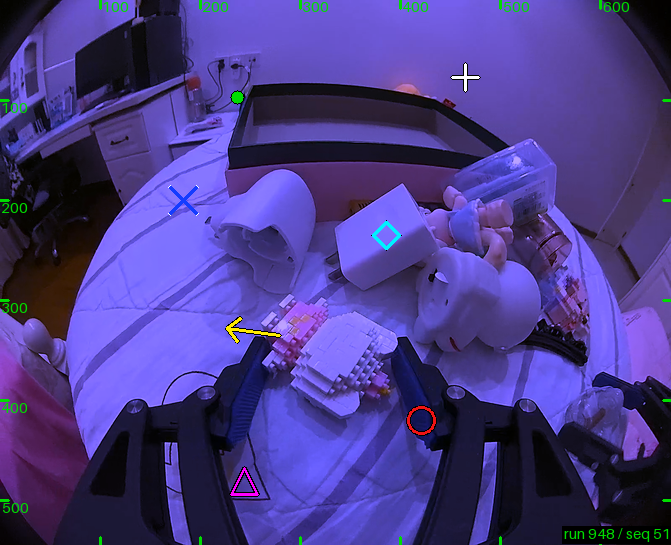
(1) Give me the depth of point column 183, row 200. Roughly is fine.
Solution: Roughly 7 in
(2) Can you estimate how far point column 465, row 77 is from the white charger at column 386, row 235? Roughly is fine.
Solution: Roughly 61 in
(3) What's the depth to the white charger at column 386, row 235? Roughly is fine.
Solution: Roughly 5 in
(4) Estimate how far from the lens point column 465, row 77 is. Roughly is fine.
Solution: Roughly 38 in
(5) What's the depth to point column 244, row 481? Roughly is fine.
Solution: Roughly 3 in
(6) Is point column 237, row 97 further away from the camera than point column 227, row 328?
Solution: Yes
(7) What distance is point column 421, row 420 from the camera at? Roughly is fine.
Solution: Roughly 3 in
